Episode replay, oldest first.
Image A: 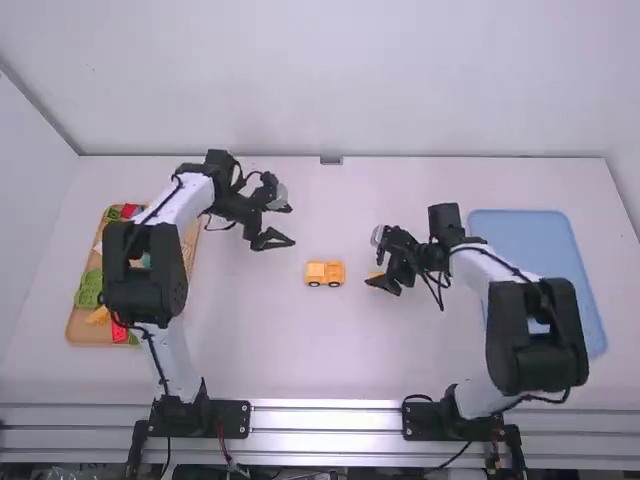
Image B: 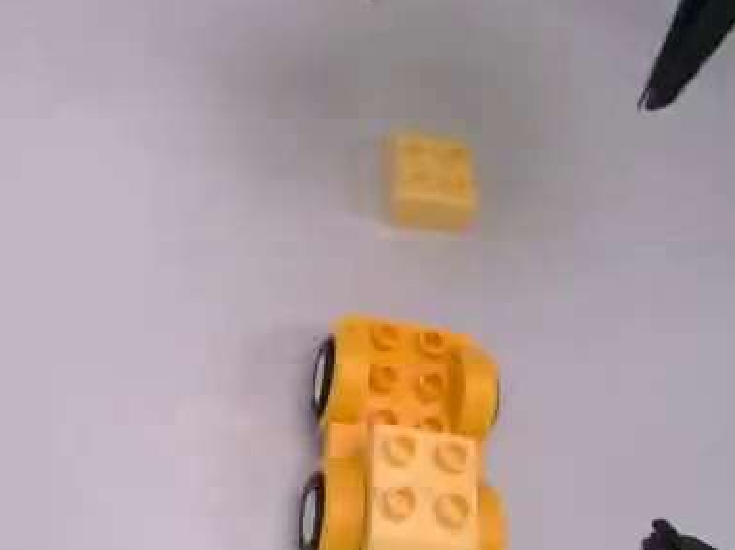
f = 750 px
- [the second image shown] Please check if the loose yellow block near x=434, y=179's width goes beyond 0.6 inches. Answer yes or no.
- Yes
